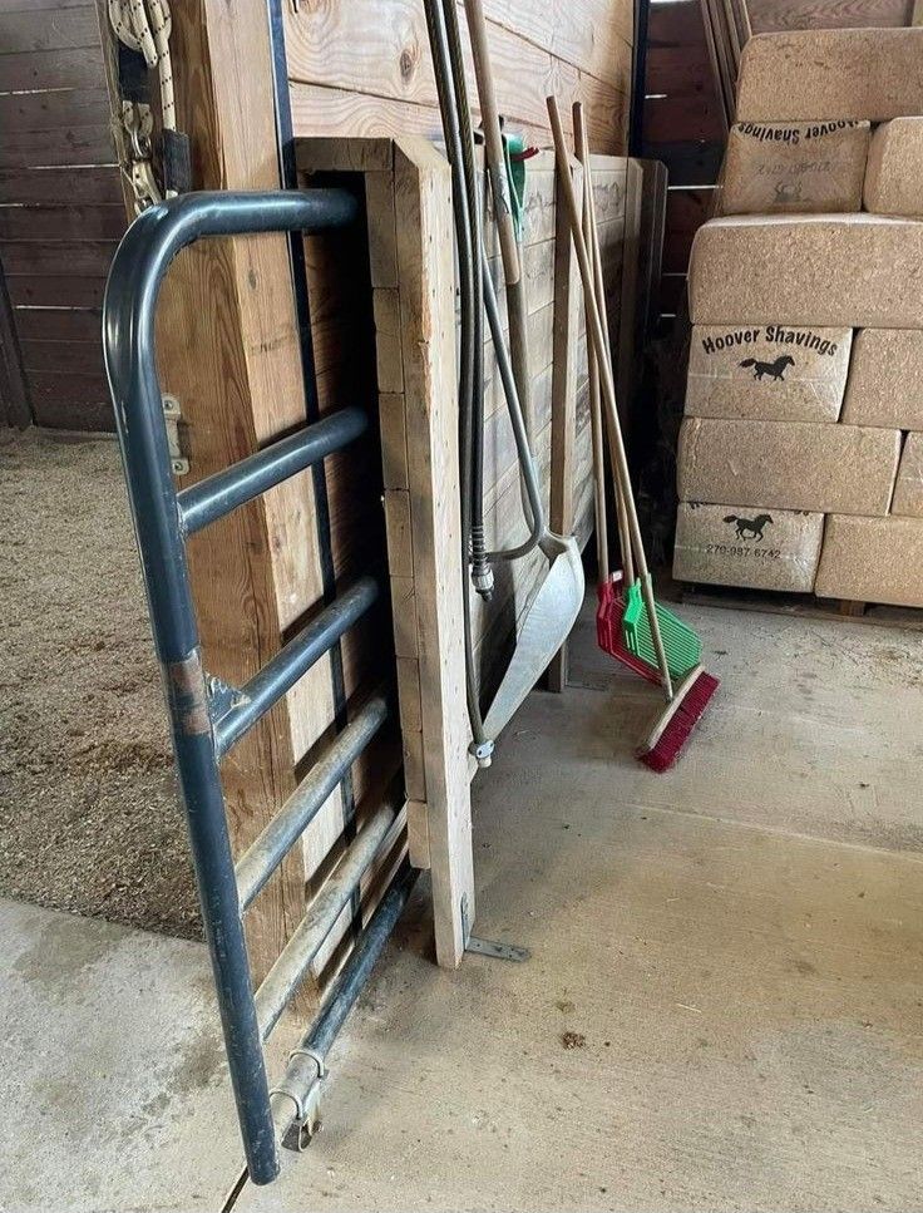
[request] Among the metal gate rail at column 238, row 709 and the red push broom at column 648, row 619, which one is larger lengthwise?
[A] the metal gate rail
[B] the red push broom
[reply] B
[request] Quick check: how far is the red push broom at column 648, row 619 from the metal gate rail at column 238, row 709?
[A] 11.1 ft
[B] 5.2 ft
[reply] B
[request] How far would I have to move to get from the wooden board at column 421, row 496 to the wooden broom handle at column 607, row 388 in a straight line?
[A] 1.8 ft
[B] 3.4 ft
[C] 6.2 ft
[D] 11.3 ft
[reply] B
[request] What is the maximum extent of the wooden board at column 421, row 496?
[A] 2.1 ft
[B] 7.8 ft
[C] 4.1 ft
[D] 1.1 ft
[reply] C
